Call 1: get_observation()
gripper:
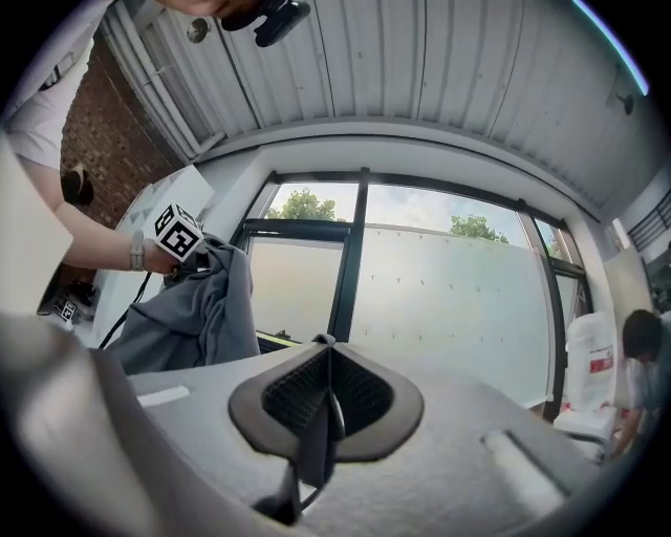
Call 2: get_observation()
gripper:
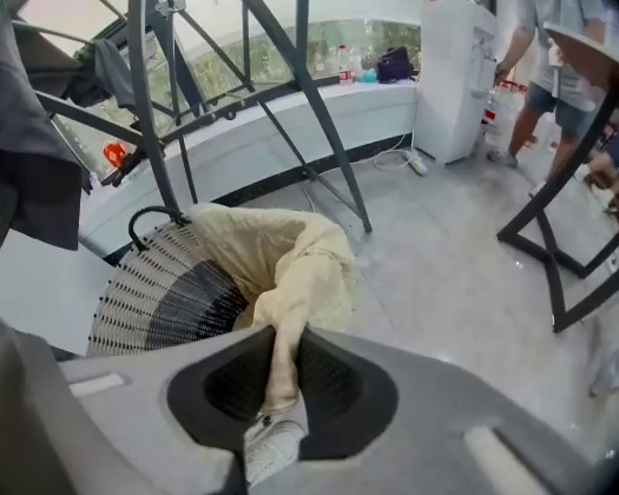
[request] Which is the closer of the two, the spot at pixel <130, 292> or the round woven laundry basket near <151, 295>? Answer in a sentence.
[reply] Weighing the spot at pixel <130, 292> against the round woven laundry basket near <151, 295> for camera distance, the nearer is the spot at pixel <130, 292>.
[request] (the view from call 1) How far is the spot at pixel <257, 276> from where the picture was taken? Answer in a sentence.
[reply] The photo places the spot at pixel <257, 276> at a depth of 113.2 cm.
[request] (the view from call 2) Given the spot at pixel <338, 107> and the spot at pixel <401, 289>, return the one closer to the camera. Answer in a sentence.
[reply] Checking the spot at pixel <338, 107> against the spot at pixel <401, 289>, the one with less depth is the spot at pixel <401, 289>.
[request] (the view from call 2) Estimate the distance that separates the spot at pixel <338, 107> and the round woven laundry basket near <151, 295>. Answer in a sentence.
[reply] The straight-line distance between the spot at pixel <338, 107> and the round woven laundry basket near <151, 295> is 98.5 cm.
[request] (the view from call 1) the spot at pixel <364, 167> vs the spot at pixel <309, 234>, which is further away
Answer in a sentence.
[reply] For the spot at pixel <364, 167> versus the spot at pixel <309, 234>, the deeper object is the spot at pixel <364, 167>.
